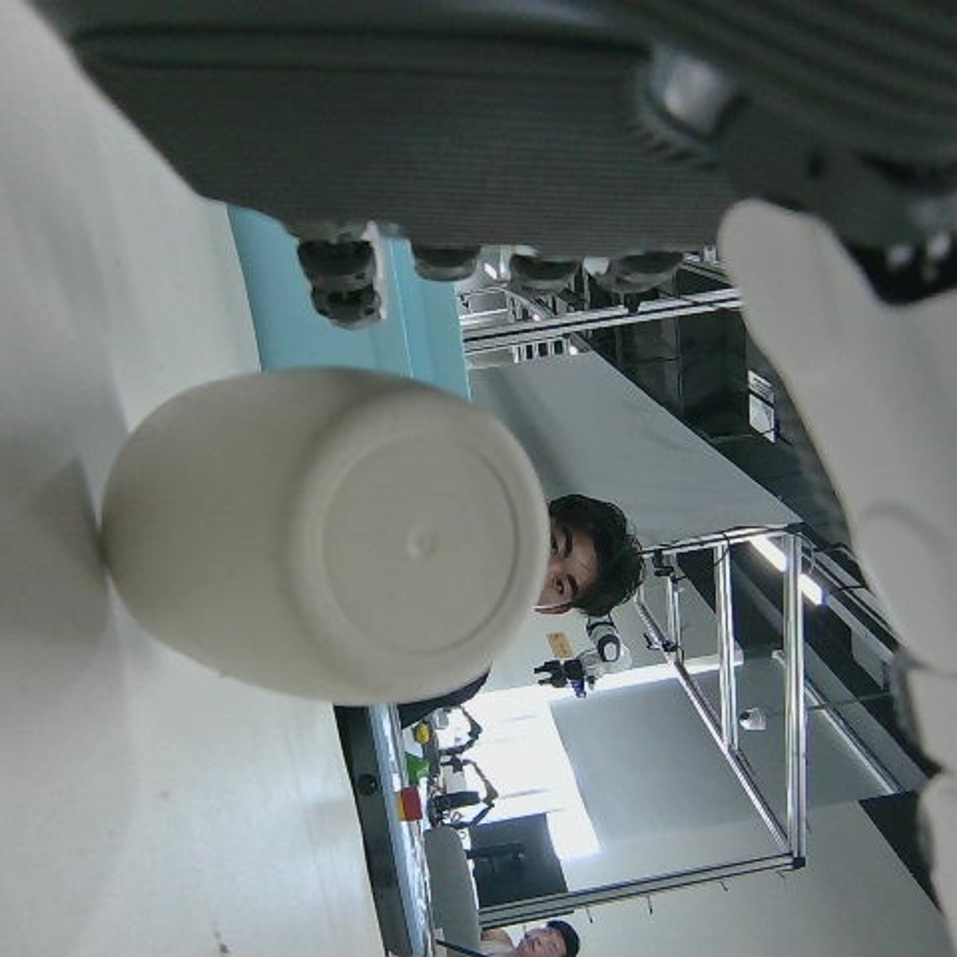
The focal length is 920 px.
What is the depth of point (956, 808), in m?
0.104
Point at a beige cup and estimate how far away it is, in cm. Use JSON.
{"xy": [381, 537], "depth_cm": 19.0}
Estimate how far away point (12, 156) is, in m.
0.215
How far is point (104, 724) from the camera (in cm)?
21.6
